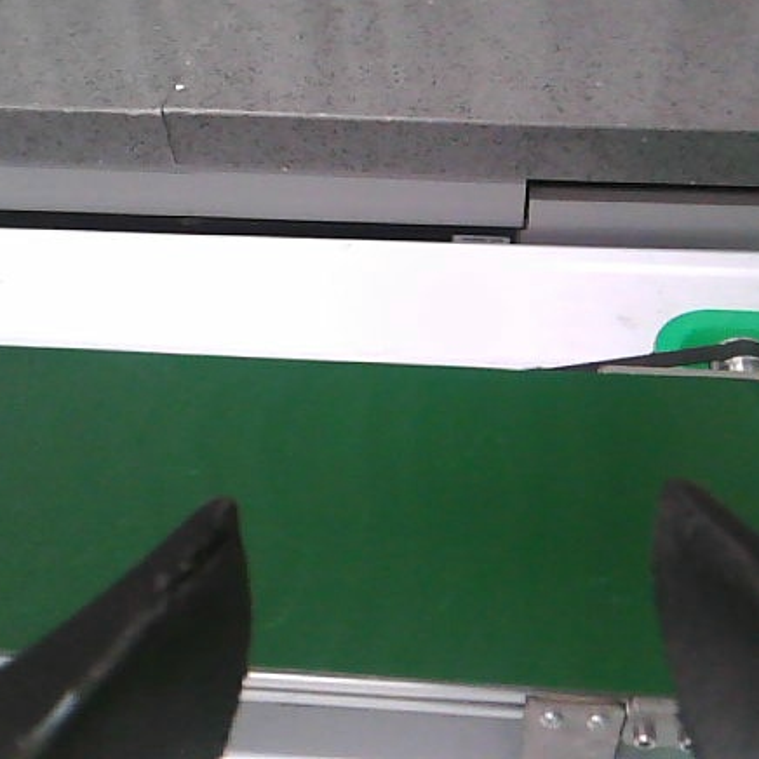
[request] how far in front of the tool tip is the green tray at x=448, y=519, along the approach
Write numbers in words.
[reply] Nineteen centimetres
